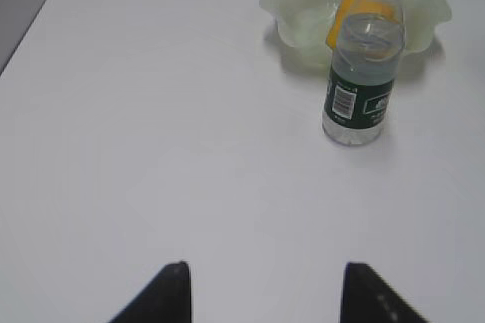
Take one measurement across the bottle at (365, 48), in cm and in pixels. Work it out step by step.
True size: about 5.4 cm
Edges: (336, 41), (399, 57)
Apparent size = sqrt((399 - 336)^2 + (57 - 41)^2) = 65 px
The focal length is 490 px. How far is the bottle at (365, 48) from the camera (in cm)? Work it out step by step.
Distance from the camera = focal length * true size / apparent size = 490 * 5.4 / 65 = 40.7 cm
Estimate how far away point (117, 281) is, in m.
0.38
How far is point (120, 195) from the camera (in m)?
0.43
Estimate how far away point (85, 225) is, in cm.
41.4
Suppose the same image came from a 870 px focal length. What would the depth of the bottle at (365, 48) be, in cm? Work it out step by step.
Distance from the camera = focal length * true size / apparent size = 870 * 5.4 / 65 = 72.3 cm
